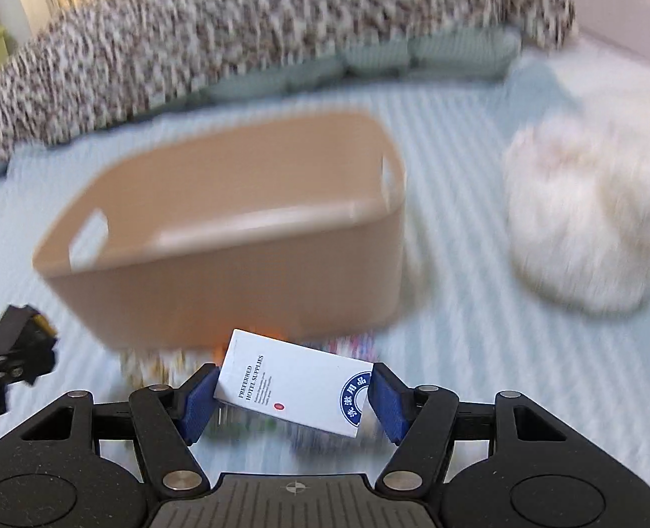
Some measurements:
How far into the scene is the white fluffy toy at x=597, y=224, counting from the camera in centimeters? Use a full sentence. In this image, the depth of the white fluffy toy at x=597, y=224 is roughly 23.3 centimetres.
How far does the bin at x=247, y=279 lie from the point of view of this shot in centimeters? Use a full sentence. Seen from the camera, the bin at x=247, y=279 lies at a depth of 22.2 centimetres.
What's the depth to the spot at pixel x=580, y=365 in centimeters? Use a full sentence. Relative to the camera, the spot at pixel x=580, y=365 sits at a depth of 23.6 centimetres.
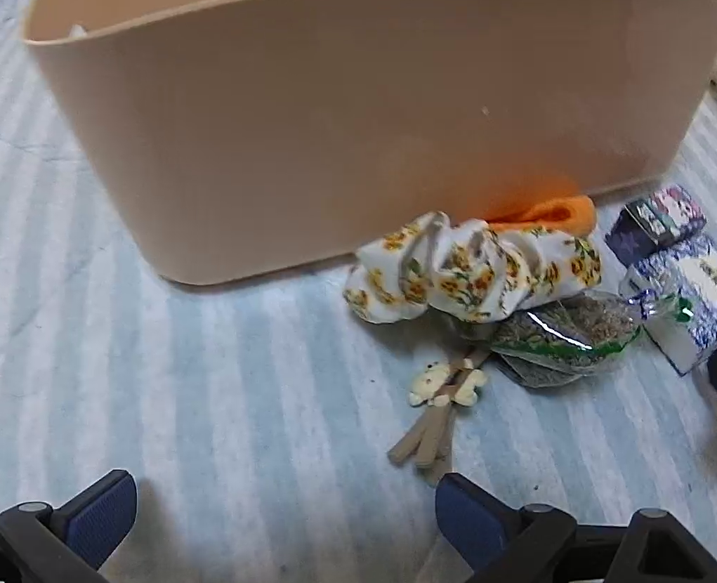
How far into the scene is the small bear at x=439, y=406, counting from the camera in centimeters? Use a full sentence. In this image, the depth of the small bear at x=439, y=406 is roughly 16.1 centimetres.
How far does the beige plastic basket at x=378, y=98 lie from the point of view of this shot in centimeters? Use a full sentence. Seen from the camera, the beige plastic basket at x=378, y=98 lies at a depth of 14.5 centimetres.
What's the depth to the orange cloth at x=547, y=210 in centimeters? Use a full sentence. Relative to the camera, the orange cloth at x=547, y=210 sits at a depth of 20.6 centimetres.
